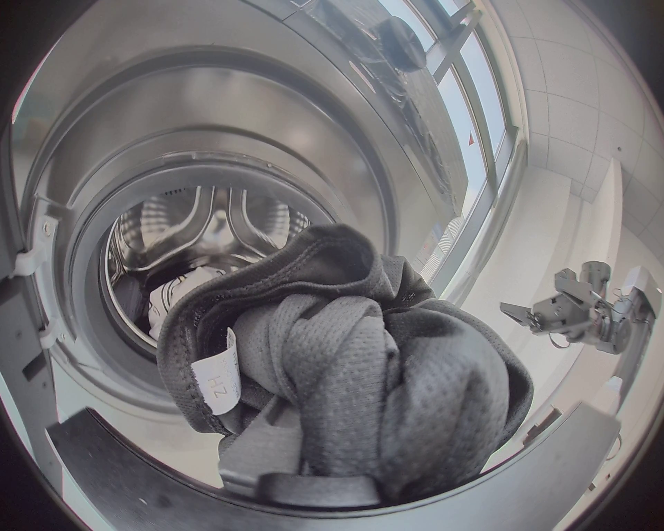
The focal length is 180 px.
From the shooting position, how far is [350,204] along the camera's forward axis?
180 mm

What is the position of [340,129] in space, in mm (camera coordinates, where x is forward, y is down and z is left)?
(130, -115, -8)

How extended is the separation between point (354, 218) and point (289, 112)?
12.0cm

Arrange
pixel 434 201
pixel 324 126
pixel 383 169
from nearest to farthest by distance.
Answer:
pixel 324 126, pixel 383 169, pixel 434 201

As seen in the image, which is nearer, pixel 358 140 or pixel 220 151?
pixel 220 151

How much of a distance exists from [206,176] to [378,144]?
15.3 centimetres

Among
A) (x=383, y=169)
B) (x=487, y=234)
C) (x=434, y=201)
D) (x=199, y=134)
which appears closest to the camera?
(x=199, y=134)

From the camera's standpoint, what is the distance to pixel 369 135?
0.471 feet

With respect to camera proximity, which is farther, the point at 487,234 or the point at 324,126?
the point at 487,234

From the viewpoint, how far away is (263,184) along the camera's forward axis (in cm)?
12.7

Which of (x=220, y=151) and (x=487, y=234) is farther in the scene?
(x=487, y=234)

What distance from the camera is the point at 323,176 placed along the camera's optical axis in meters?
0.150

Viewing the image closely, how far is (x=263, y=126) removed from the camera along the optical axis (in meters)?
0.104

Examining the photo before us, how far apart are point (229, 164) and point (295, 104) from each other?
0.214 feet

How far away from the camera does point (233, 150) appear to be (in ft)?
0.342

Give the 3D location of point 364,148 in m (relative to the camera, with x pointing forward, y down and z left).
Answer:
(0.151, -0.110, -0.032)

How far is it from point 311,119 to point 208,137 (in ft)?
0.250

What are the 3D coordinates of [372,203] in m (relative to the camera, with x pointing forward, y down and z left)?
(0.192, -0.068, -0.046)

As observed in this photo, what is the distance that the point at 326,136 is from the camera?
129mm

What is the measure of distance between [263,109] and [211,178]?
0.198 ft

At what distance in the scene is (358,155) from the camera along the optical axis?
0.152 meters

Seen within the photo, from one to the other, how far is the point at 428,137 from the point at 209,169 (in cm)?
23.6

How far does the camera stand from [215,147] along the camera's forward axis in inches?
3.82
